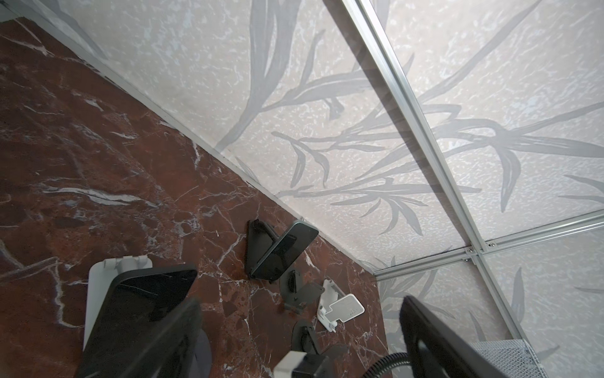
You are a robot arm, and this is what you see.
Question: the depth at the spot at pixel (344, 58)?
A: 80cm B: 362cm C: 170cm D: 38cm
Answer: D

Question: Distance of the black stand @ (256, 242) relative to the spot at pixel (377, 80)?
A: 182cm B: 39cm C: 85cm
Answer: B

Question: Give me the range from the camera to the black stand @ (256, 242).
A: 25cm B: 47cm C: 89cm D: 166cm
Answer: B

